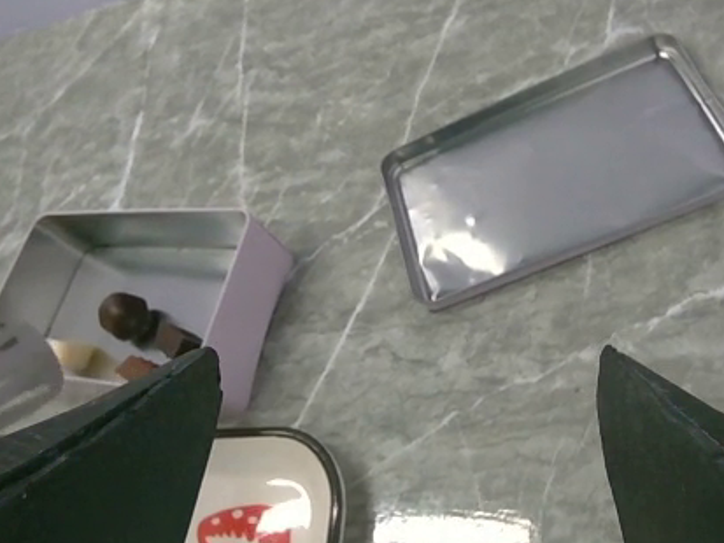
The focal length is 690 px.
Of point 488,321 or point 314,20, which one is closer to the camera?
point 488,321

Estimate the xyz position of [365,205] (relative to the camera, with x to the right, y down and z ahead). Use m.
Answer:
(0.003, -0.042, 0.443)

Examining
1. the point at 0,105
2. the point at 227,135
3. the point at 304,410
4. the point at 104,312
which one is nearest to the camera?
the point at 304,410

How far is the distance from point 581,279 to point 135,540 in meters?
0.287

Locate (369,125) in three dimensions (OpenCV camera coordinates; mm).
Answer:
(5, -101, 477)

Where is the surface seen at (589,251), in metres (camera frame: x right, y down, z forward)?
(0.121, -0.011, 0.356)

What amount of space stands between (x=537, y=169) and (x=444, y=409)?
0.497 ft

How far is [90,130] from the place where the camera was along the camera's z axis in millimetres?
624

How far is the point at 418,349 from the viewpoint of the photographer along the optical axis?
0.377 m

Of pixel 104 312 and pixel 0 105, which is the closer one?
pixel 104 312

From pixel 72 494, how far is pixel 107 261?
45.7cm

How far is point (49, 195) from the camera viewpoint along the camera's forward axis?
0.601m

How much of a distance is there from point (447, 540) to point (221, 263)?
0.240m

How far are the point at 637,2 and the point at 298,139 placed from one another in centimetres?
24.6

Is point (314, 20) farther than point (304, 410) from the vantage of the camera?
Yes

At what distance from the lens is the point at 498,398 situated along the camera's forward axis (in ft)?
1.123

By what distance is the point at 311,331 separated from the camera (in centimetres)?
41.4

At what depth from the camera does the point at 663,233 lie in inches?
13.55

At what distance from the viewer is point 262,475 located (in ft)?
1.222

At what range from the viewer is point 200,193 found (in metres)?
0.519

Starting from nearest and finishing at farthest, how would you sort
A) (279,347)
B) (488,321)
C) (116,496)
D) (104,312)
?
(116,496) → (488,321) → (279,347) → (104,312)

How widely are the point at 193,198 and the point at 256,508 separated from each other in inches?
9.57

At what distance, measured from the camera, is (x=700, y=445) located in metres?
0.087
